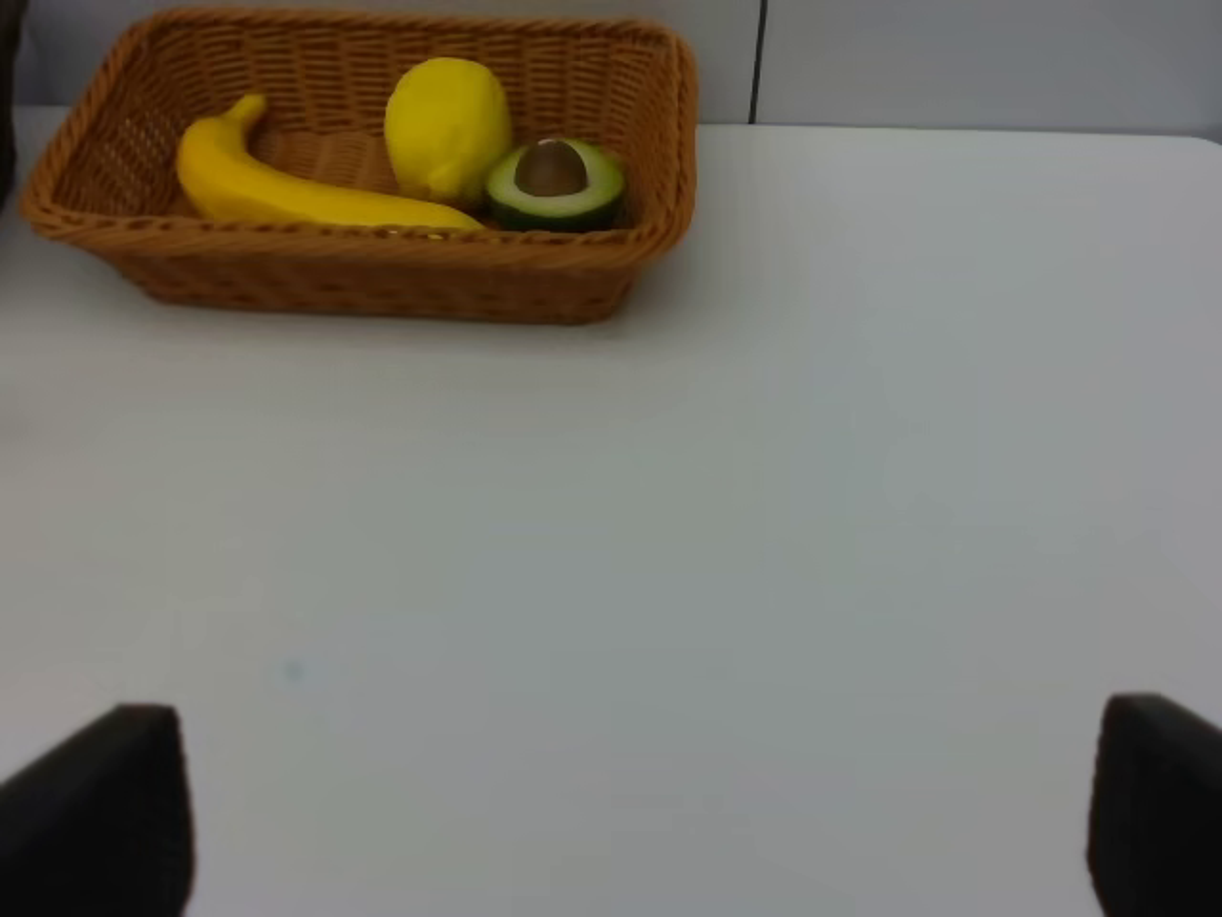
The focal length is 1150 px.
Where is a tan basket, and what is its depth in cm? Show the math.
Position in the image: (384, 277)
Edge pixels: (42, 153), (695, 176)
Size in the image = √((695 − 42)² + (176 − 153)²) = 653 px
Physical size ≈ 29.2 cm
Depth = focal length × physical size ÷ size in the image = 1150 × 29.2 ÷ 653 = 51.4 cm
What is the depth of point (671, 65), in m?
0.589
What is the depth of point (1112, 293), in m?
0.569
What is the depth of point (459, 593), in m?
0.450
